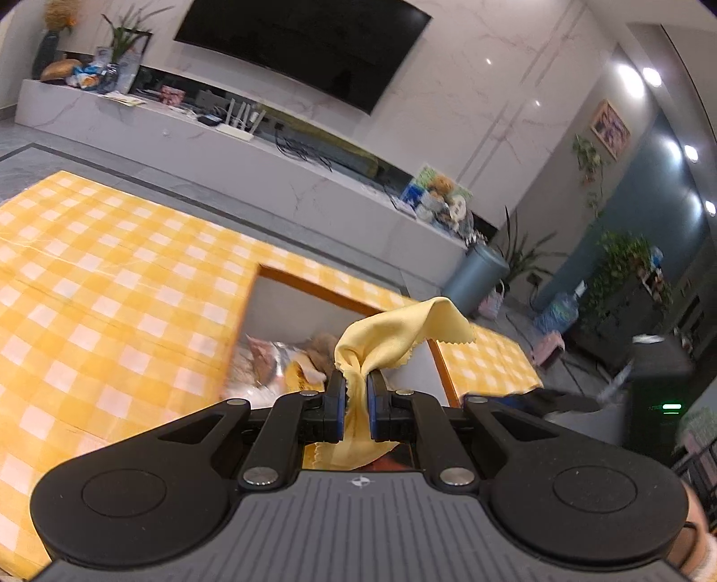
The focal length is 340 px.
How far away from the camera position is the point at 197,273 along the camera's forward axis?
1.349ft

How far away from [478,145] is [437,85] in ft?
1.408

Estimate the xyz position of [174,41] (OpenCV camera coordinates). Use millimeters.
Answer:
(-983, -1371, 1161)

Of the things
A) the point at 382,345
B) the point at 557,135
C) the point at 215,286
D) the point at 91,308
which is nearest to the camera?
the point at 382,345

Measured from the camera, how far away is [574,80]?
4.755ft

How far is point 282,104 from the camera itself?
1489 millimetres

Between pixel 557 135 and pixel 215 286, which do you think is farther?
pixel 557 135

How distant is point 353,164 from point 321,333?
1593 millimetres

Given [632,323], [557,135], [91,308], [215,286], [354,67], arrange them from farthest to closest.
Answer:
1. [632,323]
2. [557,135]
3. [354,67]
4. [215,286]
5. [91,308]

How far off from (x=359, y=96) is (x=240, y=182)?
724 millimetres

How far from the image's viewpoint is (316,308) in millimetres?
342

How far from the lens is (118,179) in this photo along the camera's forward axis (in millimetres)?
1137

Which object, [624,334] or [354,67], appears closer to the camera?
[354,67]

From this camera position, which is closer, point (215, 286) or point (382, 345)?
point (382, 345)

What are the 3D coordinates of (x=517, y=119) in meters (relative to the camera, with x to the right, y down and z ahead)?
(0.935, -1.076, 1.624)

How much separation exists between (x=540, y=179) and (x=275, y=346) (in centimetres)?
217.9

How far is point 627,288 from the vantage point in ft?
6.951

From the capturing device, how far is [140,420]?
0.228 m

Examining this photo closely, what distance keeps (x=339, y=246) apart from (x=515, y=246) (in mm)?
1147

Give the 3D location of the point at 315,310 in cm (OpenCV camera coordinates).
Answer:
(-4.5, 1.0, 34.3)

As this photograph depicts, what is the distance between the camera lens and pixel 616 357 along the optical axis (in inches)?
102.88

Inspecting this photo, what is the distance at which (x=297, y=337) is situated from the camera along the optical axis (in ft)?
1.185

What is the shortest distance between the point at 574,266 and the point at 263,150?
237.7 centimetres
